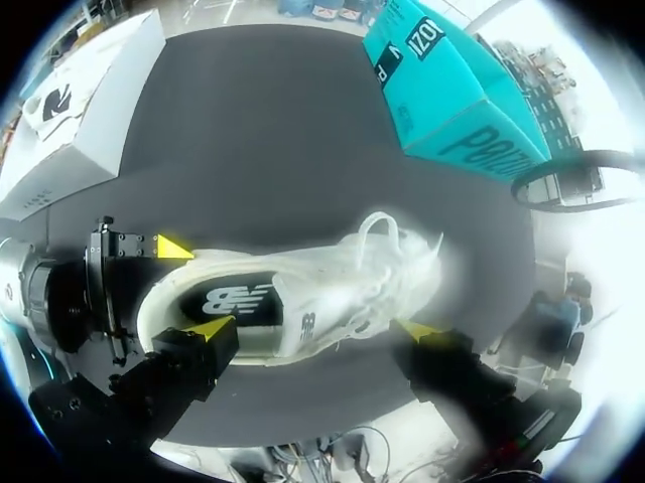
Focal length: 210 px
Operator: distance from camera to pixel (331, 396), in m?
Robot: 0.223 meters
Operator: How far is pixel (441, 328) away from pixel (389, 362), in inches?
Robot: 4.2 inches
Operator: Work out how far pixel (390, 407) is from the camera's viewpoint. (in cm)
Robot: 24.8 centimeters
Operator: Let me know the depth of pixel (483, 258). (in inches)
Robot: 12.3 inches
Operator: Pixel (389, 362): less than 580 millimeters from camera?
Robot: yes
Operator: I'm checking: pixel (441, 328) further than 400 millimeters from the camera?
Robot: no
